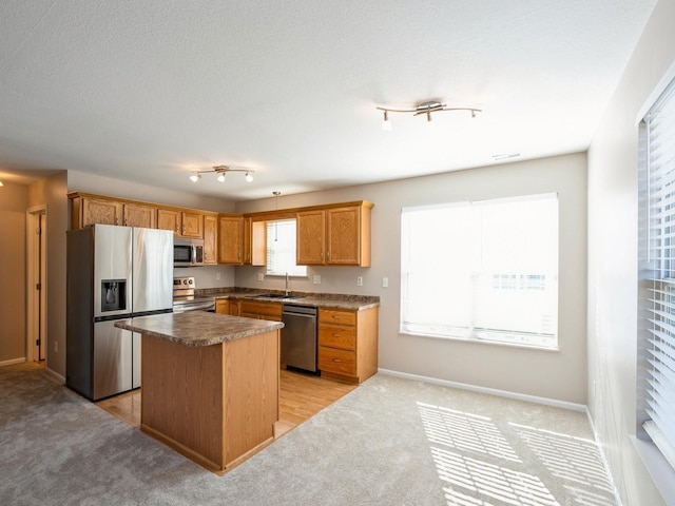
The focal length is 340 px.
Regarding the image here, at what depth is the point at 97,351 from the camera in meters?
3.63

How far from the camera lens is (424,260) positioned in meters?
4.27

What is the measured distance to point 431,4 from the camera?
4.69 ft

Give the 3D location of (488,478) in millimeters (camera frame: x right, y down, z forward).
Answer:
(1034, 1538, 2299)

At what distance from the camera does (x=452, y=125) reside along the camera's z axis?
270cm

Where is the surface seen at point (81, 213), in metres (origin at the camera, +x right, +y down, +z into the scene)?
(-2.99, -0.46, 3.94)

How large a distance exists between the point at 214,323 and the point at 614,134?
3.14 metres

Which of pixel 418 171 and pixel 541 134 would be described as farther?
pixel 418 171

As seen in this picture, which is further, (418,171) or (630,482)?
(418,171)

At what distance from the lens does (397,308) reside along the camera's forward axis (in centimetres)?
444

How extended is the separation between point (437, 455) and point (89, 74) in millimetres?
3457

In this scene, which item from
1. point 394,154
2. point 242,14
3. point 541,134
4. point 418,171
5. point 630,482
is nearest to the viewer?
point 242,14

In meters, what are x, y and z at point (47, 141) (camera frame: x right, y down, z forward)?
(-2.67, -1.03, 3.10)

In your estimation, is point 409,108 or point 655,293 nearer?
point 655,293

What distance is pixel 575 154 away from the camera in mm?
3375

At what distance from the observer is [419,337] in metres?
4.23

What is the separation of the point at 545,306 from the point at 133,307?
4596 millimetres

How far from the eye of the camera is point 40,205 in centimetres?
460

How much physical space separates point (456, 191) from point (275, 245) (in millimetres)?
3102

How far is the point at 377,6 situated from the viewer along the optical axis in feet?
4.72

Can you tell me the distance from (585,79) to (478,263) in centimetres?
221

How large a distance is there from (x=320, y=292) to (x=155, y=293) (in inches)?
87.5

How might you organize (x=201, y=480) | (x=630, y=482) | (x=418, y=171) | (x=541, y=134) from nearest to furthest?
(x=630, y=482), (x=201, y=480), (x=541, y=134), (x=418, y=171)
